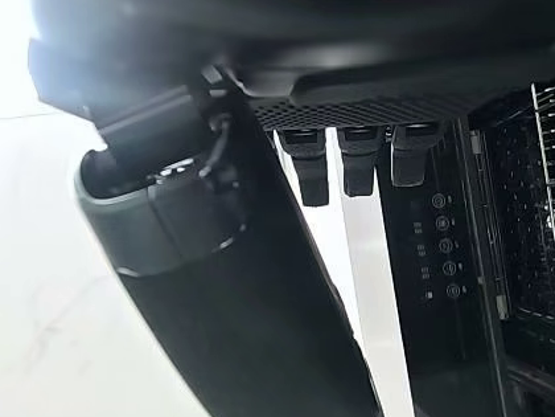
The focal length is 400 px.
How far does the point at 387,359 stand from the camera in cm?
37.0

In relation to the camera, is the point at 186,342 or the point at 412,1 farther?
the point at 186,342

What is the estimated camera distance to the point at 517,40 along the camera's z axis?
5.0 centimetres

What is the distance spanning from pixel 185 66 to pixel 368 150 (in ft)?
0.396

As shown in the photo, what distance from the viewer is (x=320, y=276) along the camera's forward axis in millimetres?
71

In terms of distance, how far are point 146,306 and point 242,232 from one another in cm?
2.1

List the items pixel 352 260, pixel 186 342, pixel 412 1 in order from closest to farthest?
1. pixel 412 1
2. pixel 186 342
3. pixel 352 260

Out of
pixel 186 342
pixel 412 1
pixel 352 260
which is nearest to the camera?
pixel 412 1

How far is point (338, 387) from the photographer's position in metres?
0.073

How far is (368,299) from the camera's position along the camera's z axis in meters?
0.375

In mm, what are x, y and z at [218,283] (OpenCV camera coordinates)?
(-9, 12, 62)

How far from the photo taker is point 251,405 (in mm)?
73

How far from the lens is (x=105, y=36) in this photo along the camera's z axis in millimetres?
51

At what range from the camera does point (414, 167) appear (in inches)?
6.48

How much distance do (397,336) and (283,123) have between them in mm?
335

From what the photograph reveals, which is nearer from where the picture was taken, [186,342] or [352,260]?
[186,342]

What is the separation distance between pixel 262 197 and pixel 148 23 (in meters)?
0.027

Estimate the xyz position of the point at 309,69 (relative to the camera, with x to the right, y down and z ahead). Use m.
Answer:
(0.004, -0.018, 0.054)

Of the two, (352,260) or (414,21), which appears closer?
(414,21)

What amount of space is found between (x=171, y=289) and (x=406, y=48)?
0.048m

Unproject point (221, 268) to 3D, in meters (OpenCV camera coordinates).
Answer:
(-0.009, 0.009, 0.061)

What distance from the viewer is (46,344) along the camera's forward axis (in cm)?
81.7

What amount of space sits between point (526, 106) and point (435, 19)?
1.673ft
